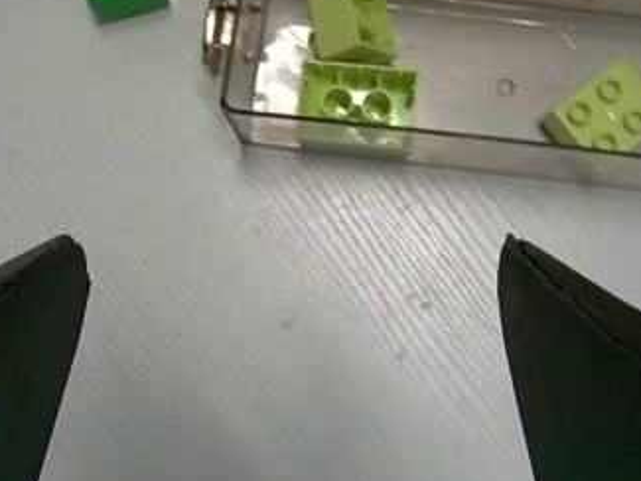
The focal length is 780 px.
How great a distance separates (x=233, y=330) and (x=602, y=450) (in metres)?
0.234

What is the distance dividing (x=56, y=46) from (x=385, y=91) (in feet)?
0.483

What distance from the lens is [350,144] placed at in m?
0.305

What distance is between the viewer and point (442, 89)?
331 mm

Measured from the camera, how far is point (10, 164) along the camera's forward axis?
0.329 metres

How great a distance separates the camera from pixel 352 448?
1.038ft

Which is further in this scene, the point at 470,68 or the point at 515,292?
the point at 470,68

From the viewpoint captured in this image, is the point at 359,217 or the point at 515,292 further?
the point at 359,217

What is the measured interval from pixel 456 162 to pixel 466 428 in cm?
10.7

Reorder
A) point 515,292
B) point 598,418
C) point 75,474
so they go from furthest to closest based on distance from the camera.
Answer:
point 75,474, point 515,292, point 598,418

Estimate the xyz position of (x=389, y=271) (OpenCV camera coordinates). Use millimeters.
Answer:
(29, 12, 324)

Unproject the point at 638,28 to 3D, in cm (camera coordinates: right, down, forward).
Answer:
(14.1, -9.4, 33.4)

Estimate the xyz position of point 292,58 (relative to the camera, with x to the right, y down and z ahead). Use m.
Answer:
(-0.012, -0.080, 0.332)

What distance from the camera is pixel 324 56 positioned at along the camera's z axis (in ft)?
0.996

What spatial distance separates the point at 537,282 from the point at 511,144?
15.6 centimetres

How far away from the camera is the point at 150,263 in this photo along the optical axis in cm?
32.4

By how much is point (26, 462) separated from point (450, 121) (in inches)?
9.68

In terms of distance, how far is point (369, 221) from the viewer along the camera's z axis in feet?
1.069

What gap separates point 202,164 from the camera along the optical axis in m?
0.329

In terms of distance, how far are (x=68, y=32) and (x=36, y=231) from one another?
3.50 inches

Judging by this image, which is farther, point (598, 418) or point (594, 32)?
point (594, 32)

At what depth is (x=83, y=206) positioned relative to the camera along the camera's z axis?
0.327m

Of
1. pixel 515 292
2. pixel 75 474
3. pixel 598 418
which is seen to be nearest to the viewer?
pixel 598 418
